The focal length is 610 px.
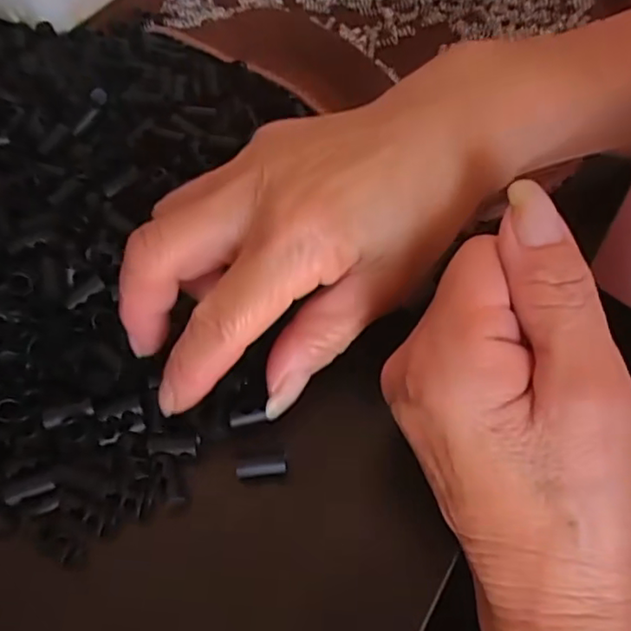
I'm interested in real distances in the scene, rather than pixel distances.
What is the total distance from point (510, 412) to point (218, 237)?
10.8 cm

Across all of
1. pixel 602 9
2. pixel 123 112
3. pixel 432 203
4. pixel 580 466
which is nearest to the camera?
pixel 580 466

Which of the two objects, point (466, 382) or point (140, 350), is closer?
point (466, 382)

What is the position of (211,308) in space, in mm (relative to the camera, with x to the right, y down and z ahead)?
(-34, -2, 196)

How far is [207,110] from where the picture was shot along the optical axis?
31.0 cm

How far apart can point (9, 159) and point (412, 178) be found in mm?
192

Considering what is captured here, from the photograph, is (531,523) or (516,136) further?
(516,136)

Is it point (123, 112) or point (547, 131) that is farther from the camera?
point (123, 112)

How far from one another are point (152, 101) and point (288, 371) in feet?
0.576

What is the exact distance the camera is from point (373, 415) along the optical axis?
289 millimetres

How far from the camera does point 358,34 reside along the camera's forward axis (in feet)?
1.146

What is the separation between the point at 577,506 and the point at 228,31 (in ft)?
1.003

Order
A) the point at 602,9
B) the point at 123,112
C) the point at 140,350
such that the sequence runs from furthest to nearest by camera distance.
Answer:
the point at 602,9
the point at 123,112
the point at 140,350

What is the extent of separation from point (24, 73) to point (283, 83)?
5.23 inches

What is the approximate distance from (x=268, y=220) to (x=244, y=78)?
160 millimetres

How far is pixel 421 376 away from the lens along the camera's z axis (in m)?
0.166

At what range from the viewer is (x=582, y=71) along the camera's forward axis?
0.218 m

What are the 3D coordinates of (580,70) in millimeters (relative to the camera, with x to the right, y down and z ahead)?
(95, -88, 218)

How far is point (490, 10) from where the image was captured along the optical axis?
0.356 metres

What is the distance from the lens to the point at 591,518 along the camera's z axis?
15.5cm

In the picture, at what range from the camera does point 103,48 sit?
0.341 metres

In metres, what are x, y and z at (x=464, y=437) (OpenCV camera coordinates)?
(0.040, 0.032, 0.161)

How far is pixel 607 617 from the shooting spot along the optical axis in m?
0.158
